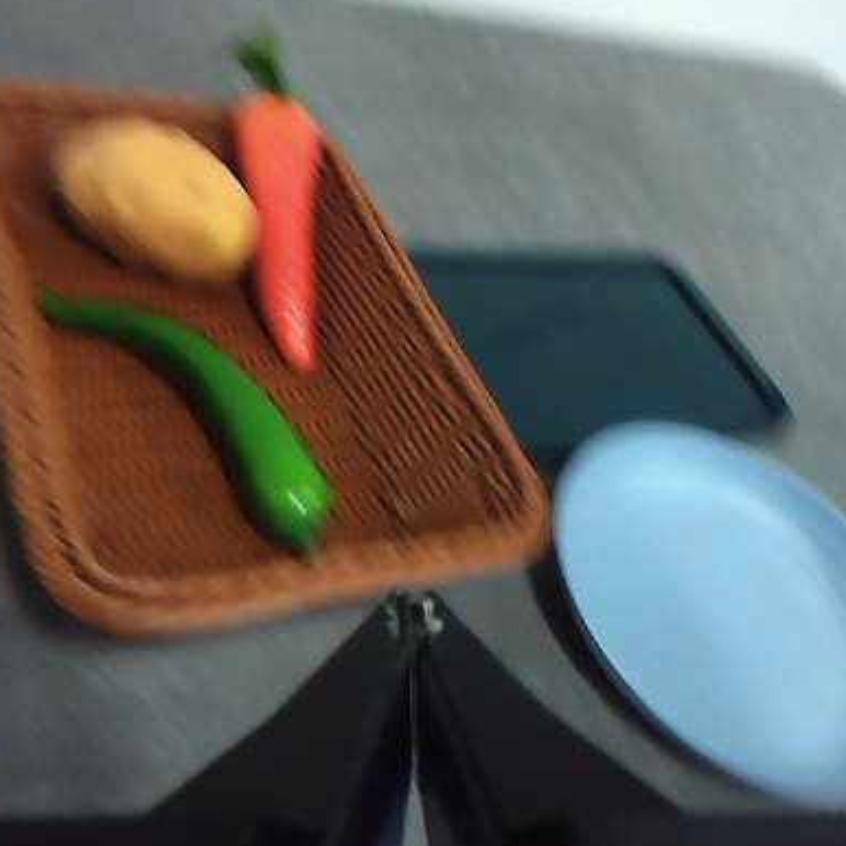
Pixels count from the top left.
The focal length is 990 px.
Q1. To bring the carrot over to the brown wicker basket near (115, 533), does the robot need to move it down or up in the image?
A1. down

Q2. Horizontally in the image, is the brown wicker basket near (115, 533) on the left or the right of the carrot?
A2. left

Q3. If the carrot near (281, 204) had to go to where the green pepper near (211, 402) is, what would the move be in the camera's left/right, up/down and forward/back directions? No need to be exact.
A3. left: 1 inch; down: 4 inches; back: 3 inches

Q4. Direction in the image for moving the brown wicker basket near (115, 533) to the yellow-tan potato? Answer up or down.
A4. up

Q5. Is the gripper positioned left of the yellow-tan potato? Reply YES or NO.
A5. NO

